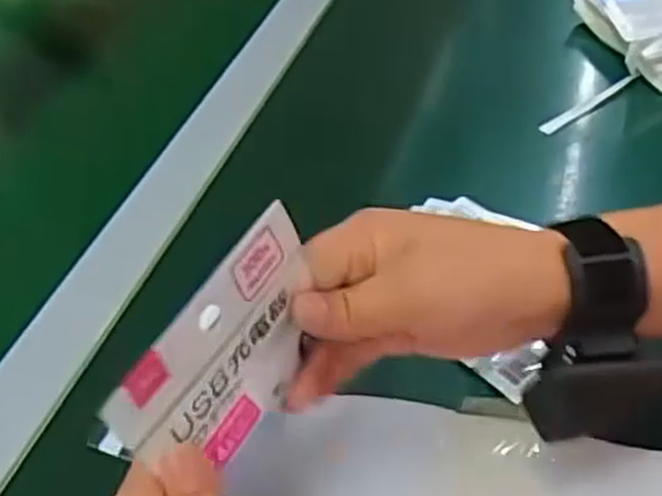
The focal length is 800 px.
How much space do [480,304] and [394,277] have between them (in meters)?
0.037

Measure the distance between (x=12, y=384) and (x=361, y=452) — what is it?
0.865 ft

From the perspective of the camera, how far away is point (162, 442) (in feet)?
0.907

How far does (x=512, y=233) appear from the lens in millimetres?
337

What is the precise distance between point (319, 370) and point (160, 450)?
3.21 inches

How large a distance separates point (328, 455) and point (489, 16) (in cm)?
97.9

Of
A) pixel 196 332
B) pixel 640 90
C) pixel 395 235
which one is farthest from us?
pixel 640 90

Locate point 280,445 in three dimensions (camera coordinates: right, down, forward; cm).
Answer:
(-2.3, 9.1, 36.7)

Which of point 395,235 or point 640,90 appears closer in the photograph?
point 395,235

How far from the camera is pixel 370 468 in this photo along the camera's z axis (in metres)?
0.370

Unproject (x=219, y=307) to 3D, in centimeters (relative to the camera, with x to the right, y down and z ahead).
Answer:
(-3.8, 2.1, 28.2)

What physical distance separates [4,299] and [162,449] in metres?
0.799

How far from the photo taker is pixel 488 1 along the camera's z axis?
1181mm

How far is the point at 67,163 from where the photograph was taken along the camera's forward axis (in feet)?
3.677

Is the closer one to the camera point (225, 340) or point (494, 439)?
point (225, 340)

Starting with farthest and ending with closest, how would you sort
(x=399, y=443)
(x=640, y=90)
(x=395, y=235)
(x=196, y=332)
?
(x=640, y=90) → (x=399, y=443) → (x=395, y=235) → (x=196, y=332)

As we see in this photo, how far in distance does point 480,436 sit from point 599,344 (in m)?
0.083

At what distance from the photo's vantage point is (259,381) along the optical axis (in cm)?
31.1

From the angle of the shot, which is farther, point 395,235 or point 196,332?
point 395,235

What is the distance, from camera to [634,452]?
0.356m

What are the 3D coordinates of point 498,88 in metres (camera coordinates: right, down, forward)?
(0.279, -0.265, 1.321)

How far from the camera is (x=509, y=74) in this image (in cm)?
130.4

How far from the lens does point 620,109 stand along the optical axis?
0.590m
